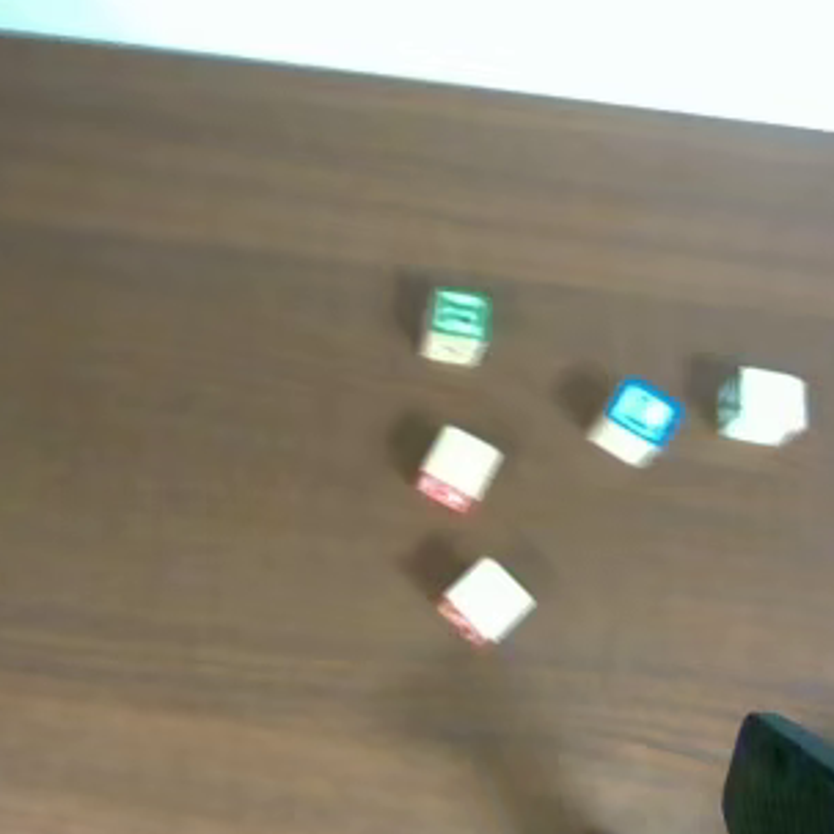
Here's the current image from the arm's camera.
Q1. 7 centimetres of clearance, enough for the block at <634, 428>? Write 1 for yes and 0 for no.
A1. 1

